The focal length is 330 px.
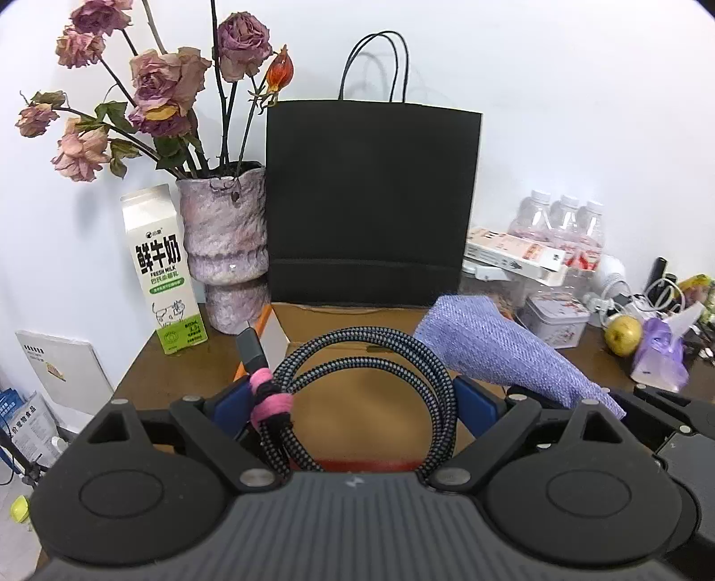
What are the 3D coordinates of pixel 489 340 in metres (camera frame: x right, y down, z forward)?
(0.078, 0.025, 0.184)

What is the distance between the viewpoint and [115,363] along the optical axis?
2.253ft

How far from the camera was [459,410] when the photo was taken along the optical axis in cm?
13.4

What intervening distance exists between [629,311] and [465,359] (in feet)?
1.88

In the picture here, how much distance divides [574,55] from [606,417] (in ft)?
1.95

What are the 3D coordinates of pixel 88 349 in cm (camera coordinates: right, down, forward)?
(-70.2, 13.5, 65.8)

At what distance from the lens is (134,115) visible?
238 millimetres

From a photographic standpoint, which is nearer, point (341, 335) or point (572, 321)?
point (341, 335)

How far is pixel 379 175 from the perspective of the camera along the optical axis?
37.3 centimetres

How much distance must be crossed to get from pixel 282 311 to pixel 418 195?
0.23 m

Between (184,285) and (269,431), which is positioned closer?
(269,431)

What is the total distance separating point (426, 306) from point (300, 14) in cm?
46.9

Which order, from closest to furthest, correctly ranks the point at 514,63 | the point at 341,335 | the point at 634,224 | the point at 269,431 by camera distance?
the point at 269,431, the point at 341,335, the point at 514,63, the point at 634,224

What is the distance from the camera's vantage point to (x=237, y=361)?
0.44m

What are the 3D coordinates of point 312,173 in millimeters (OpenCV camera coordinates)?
(-52, -147, 373)

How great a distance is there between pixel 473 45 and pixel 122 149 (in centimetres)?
49.9

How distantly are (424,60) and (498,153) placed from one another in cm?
18.4

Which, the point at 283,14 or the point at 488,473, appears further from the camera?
the point at 283,14

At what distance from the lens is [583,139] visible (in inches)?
16.85

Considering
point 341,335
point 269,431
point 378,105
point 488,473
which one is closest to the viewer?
point 488,473

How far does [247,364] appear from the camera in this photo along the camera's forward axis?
0.14 m

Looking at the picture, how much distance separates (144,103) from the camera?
23.0 cm

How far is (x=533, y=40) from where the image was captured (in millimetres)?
351
